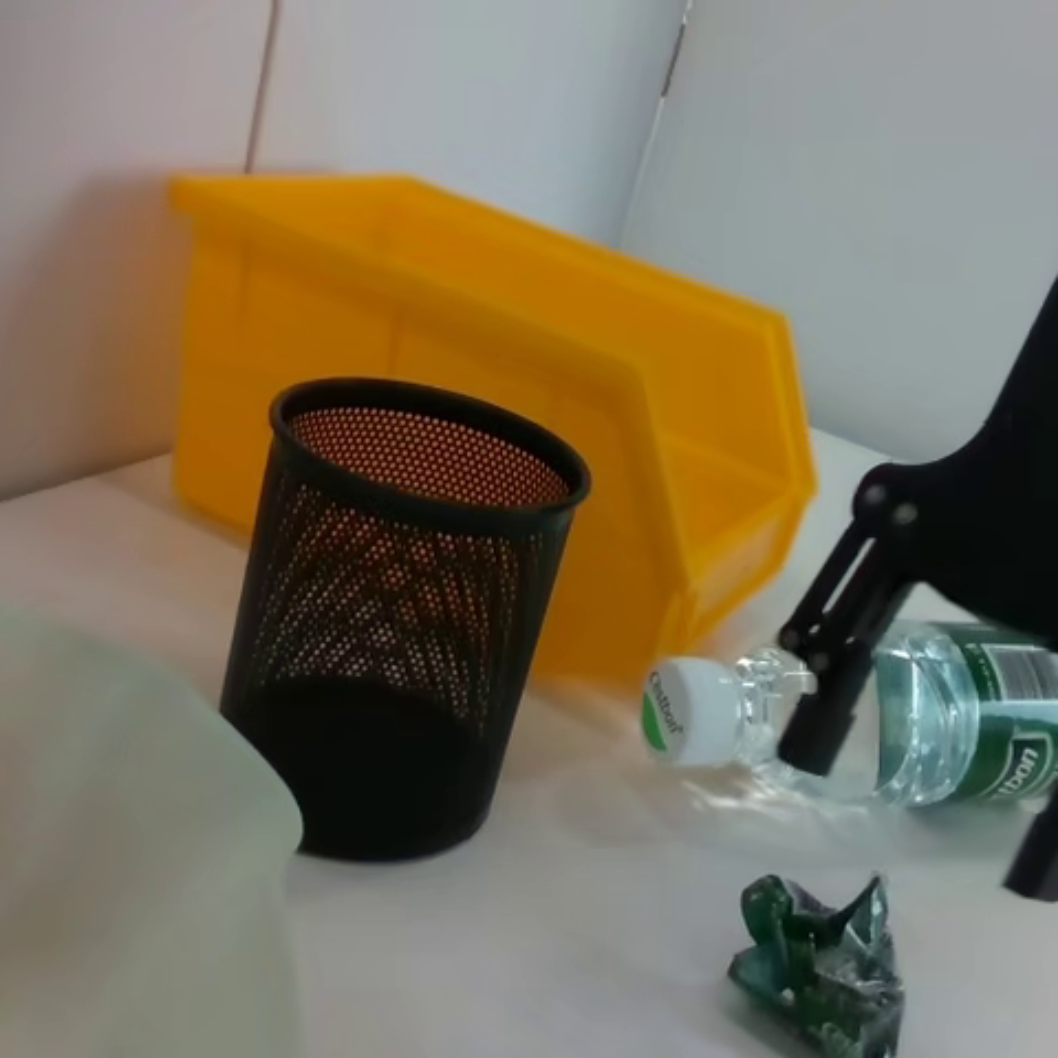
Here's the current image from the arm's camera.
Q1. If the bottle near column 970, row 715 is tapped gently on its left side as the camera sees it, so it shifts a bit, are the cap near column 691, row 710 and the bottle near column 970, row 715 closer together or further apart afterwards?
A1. Further apart.

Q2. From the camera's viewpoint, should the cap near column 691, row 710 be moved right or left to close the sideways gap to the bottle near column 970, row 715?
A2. Right.

